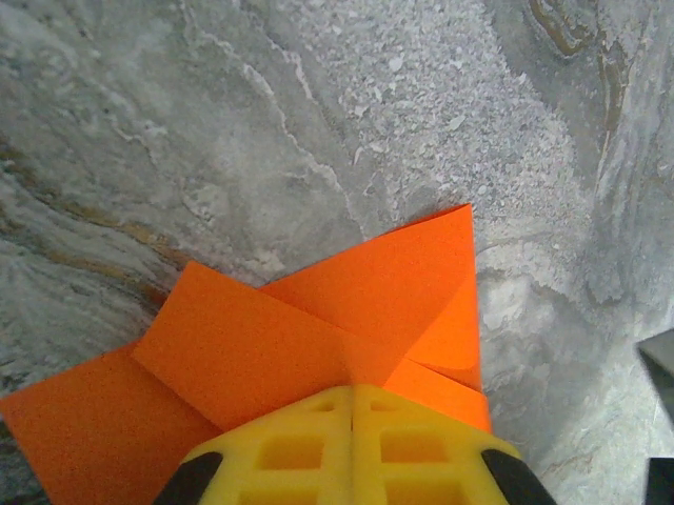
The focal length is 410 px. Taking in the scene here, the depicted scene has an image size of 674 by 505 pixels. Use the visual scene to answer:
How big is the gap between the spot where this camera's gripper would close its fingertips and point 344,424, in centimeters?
2.2

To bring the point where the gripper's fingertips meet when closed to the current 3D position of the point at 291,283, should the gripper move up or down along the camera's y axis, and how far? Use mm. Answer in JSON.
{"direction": "up", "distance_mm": 29}

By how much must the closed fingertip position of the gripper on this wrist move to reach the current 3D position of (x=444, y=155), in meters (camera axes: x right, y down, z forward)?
(0.023, -0.059, 0.006)

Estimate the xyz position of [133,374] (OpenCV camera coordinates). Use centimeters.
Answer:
(-3.2, 1.9, 6.3)

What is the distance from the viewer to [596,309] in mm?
170

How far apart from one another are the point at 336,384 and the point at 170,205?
0.049 metres

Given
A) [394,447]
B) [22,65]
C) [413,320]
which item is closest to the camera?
[22,65]

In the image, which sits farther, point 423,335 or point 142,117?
point 423,335

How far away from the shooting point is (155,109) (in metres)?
0.061

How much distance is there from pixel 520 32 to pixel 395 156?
5.5cm

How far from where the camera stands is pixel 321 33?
0.244 feet

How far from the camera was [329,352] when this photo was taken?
83 mm

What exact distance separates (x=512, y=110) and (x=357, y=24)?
5.5 cm

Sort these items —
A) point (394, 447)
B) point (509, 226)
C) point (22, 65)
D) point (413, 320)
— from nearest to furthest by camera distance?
point (22, 65)
point (394, 447)
point (413, 320)
point (509, 226)

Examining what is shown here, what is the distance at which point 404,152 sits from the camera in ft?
0.299

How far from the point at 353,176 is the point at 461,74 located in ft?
0.131

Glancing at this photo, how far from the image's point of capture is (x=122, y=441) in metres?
0.063

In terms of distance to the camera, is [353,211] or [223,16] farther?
[353,211]

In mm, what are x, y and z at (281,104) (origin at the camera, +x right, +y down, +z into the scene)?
(-11, -26, 72)

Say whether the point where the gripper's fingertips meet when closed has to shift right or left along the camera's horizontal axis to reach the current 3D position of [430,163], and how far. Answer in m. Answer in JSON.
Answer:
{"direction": "right", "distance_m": 0.019}

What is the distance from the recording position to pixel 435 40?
0.298ft

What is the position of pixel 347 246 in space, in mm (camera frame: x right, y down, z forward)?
(1, -1, 86)

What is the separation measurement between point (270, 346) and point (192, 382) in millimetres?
14

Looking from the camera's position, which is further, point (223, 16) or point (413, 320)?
point (413, 320)

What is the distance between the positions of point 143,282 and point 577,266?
0.148 m

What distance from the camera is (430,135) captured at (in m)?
0.095

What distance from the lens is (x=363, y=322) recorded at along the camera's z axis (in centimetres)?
8.9
